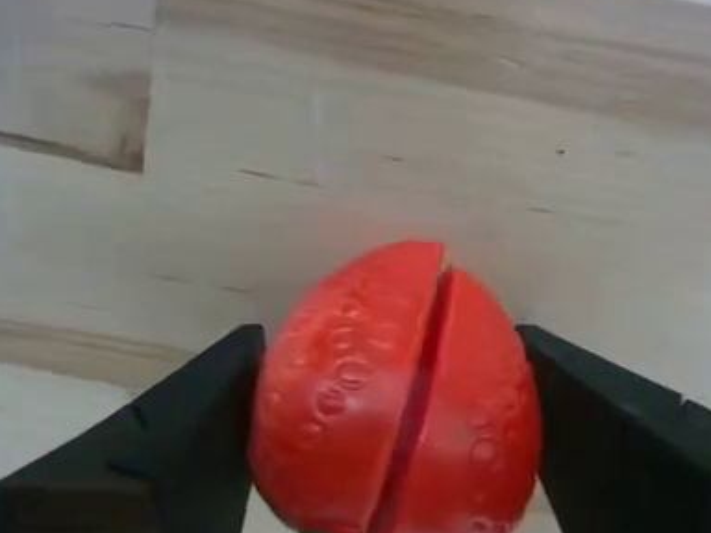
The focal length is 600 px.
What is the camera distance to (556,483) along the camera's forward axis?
9.1 cm

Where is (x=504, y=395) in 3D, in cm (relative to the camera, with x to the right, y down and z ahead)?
(2.0, 1.7, 8.1)

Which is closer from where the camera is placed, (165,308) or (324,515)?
(324,515)

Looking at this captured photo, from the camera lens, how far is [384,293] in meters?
0.084

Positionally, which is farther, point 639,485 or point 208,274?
point 208,274

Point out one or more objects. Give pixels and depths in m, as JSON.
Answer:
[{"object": "red strawberry", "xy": [393, 408], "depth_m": 0.076}]

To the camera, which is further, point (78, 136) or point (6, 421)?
point (6, 421)

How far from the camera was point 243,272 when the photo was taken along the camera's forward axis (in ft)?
0.352

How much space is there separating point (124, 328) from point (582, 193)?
85 millimetres

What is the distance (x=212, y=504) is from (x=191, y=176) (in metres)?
0.053

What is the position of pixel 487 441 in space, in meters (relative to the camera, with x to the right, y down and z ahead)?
(0.017, 0.022, 0.078)

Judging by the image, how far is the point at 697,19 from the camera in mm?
88

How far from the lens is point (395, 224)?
10.2 centimetres

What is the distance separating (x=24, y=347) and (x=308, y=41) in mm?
79

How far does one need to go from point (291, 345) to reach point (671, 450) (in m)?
0.047

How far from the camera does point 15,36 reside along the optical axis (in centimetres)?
9.4

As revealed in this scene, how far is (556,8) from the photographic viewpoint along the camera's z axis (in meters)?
0.088

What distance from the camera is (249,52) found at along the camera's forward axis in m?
0.093
